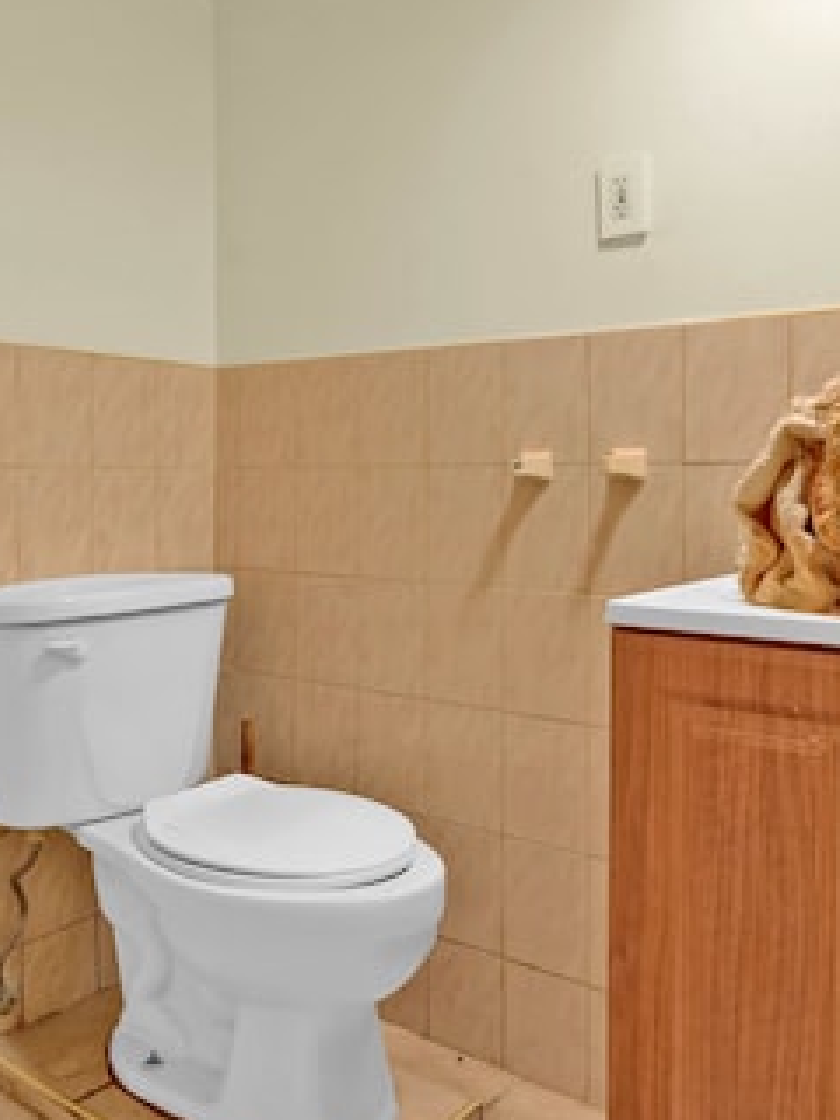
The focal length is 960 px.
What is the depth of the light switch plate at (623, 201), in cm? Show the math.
Edge pixels: (622, 160), (624, 245)
True span: about 13.2 cm
Span in the image = sqrt((624 - 622)^2 + (245 - 160)^2) = 85 px
Depth = focal length * true span / span in the image = 960 * 13.2 / 85 = 149.1 cm
